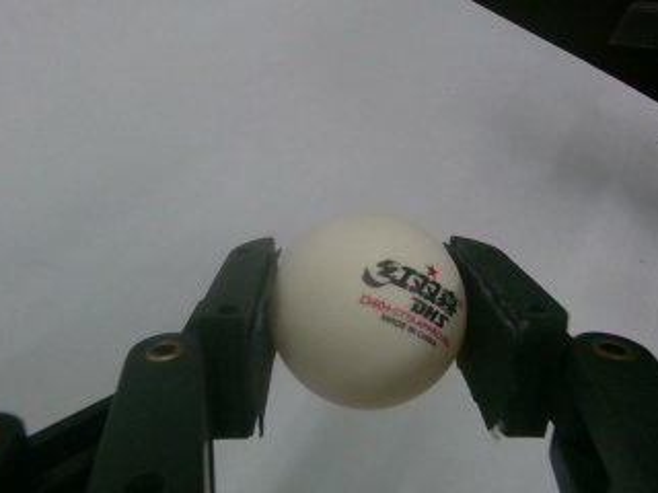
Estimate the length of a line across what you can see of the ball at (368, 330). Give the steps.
True size ≈ 3.3 cm
Opposite edges: (368, 214), (368, 407)
Size in the image = 407 - 214 = 193 px
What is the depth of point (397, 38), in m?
0.389
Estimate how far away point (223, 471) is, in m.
0.165
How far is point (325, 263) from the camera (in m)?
0.074
